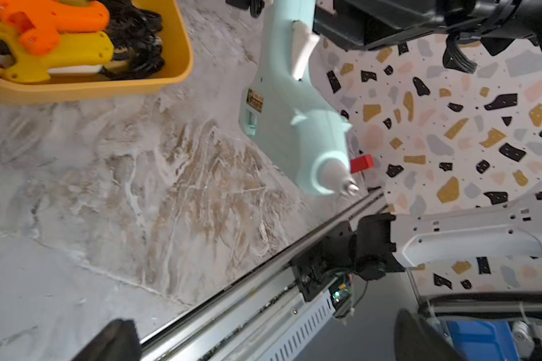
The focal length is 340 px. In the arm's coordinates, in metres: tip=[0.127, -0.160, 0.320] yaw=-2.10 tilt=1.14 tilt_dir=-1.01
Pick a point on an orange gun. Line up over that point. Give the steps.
Orange gun: pixel (22, 8)
Going straight down, the gripper lands at: (11, 326)
Gap right in the image ≈ -0.075 m (as if seen from straight overhead; perspective puts the point's pixel right of the landing spot)
Gap up in the image ≈ 0.235 m
Image right, in the arm's axes = (cos(yaw), sin(yaw)) = (cos(-2.10), sin(-2.10)) = (-0.505, -0.863)
Image up, in the arm's axes = (-sin(yaw), cos(yaw)) = (0.863, -0.505)
Move = gap right · image right + gap up · image up = -0.075 · (-0.505, -0.863) + 0.235 · (0.863, -0.505) = (0.241, -0.054) m
Goal = tip + move = (0.127, -0.160) + (0.241, -0.054) = (0.368, -0.214) m
Length of the move = √(0.241² + (-0.054)²) = 0.247 m
Lined up already (within 0.02 m)? 0.247 ≥ 0.02, so no
